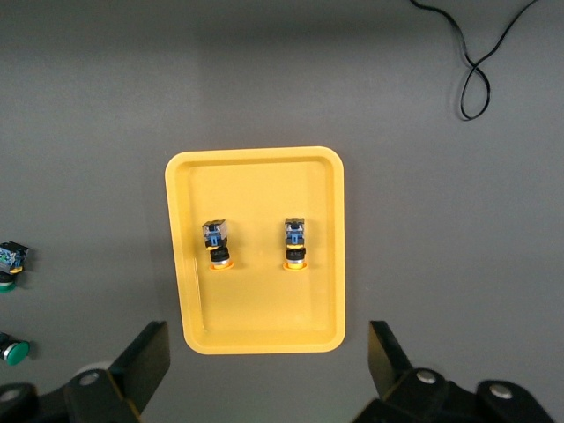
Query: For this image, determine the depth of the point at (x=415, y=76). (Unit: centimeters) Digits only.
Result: 49.7
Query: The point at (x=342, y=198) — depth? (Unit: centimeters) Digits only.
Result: 50.5
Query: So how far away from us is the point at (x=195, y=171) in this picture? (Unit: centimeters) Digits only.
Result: 53.5
